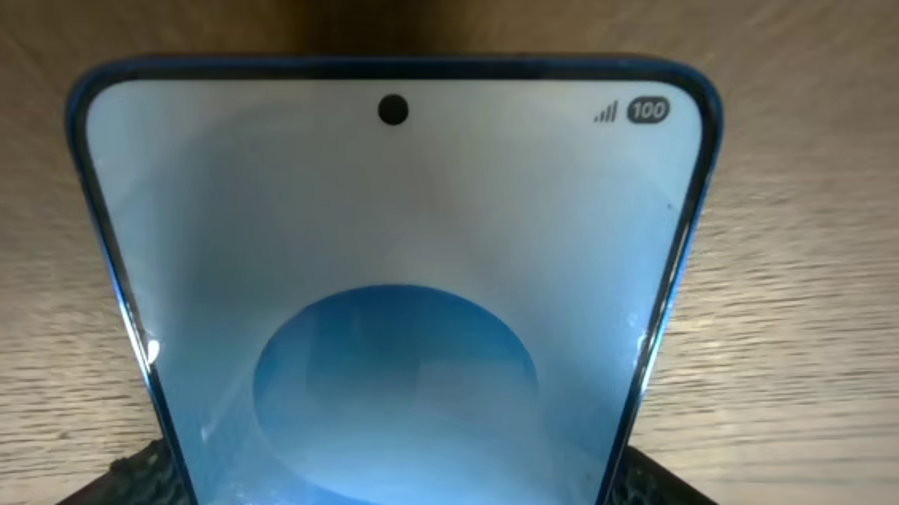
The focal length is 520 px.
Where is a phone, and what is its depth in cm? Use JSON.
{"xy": [396, 225], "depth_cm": 6.4}
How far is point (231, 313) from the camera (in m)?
0.07
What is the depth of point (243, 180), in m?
0.06
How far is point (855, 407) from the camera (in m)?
0.14
